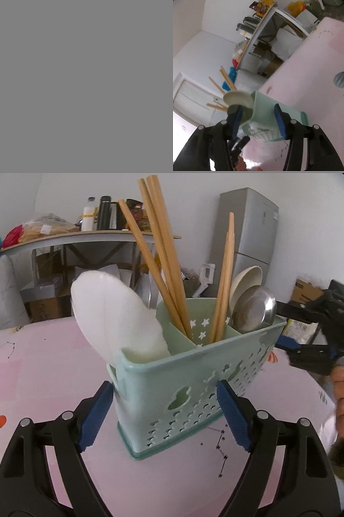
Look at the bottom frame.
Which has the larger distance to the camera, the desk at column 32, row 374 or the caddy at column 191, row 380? desk
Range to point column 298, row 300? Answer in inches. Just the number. 47.0
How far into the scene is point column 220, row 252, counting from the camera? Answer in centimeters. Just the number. 177.3
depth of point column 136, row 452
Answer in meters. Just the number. 0.139
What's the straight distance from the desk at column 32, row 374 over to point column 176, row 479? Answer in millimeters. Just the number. 259
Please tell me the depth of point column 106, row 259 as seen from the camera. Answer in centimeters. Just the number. 144.9
